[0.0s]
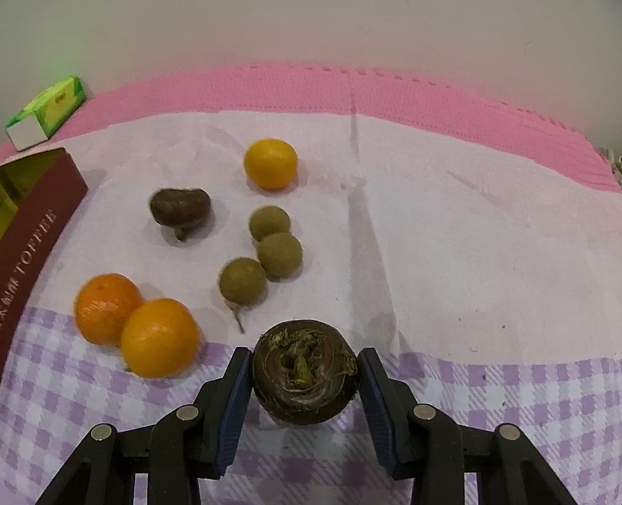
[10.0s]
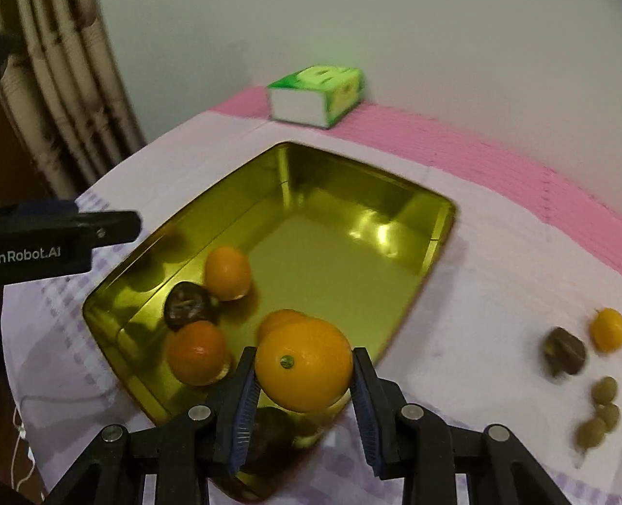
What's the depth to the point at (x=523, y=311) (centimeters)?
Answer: 19.3 cm
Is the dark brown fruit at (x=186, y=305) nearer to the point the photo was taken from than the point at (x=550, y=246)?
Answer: Yes
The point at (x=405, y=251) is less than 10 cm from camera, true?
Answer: No
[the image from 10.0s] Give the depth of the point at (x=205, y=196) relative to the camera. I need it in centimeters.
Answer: 22.9 cm
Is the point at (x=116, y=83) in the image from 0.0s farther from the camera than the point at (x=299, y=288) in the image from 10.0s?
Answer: Yes
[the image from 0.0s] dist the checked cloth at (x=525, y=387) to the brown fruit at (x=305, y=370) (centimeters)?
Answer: 14.0 cm
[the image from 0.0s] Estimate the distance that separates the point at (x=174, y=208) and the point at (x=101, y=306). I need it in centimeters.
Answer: 7.3 cm
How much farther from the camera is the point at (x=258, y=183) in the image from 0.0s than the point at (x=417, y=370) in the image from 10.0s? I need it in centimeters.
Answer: 3.2 cm
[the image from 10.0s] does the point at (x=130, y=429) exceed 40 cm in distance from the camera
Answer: No
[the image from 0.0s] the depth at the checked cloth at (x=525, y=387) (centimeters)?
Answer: 13.2 cm
